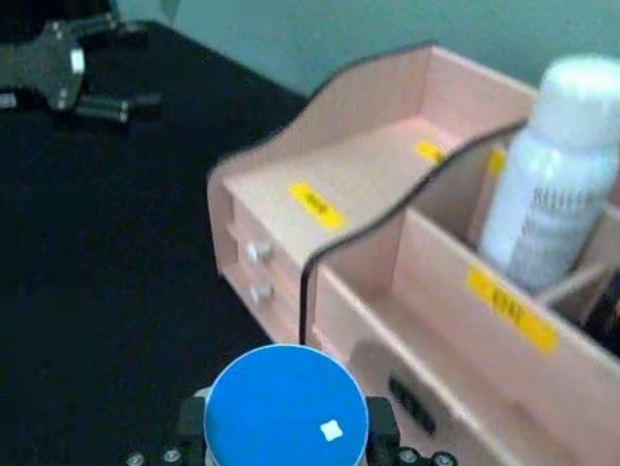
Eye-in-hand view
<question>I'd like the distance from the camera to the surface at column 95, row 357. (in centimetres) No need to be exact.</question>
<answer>Maybe 33 cm.</answer>
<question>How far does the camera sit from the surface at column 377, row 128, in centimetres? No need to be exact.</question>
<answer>Close to 40 cm.</answer>
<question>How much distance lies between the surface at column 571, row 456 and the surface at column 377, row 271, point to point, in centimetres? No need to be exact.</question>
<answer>13 cm</answer>
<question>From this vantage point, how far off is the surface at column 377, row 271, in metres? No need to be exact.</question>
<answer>0.30 m, roughly.</answer>
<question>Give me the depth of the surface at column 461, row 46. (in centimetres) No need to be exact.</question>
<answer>Maybe 45 cm.</answer>
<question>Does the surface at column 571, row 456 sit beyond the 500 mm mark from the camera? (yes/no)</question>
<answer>No</answer>
